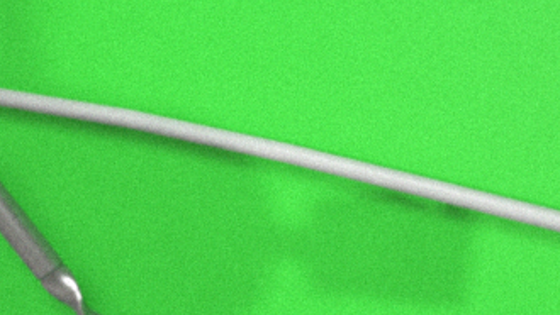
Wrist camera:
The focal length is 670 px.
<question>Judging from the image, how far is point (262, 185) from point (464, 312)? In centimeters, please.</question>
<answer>7.0cm.</answer>
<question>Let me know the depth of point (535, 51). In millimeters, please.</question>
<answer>165mm.</answer>
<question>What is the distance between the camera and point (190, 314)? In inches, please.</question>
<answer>8.7in.</answer>
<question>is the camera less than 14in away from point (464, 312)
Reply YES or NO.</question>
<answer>YES.</answer>
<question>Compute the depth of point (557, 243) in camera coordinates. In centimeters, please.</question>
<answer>18.0cm.</answer>
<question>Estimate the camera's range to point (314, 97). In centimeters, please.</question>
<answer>18.5cm.</answer>
